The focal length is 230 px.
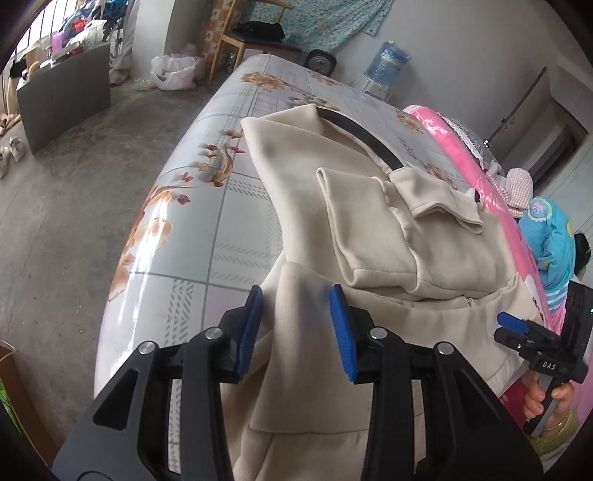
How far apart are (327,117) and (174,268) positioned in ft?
0.711

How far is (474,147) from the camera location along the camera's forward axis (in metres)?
0.640

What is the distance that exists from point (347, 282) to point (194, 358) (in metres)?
0.107

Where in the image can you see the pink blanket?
(463, 155)

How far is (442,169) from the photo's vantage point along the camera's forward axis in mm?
443

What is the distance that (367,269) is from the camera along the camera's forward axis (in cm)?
14.7

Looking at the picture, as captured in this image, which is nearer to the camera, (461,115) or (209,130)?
(209,130)

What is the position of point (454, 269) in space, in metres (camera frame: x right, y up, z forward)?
(0.167, -0.035, 0.200)

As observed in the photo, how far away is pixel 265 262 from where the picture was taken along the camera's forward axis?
0.147 m

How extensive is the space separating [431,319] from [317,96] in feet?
1.364

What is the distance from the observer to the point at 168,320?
0.345 ft

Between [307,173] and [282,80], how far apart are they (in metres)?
0.307

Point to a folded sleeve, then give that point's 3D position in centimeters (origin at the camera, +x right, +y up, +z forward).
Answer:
[371, 222], at (6.0, 1.1, 18.0)

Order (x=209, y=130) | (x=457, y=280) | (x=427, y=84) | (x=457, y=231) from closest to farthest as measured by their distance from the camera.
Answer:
(x=457, y=280) < (x=209, y=130) < (x=457, y=231) < (x=427, y=84)

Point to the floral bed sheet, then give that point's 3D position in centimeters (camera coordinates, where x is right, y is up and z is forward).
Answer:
(222, 207), at (-5.4, 2.0, 15.8)

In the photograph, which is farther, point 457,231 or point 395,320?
point 457,231

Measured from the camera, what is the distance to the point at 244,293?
0.131 m

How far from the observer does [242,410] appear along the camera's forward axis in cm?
8.7

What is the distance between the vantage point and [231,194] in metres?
0.167

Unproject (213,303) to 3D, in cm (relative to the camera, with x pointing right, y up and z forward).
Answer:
(-4.8, -3.8, 12.0)
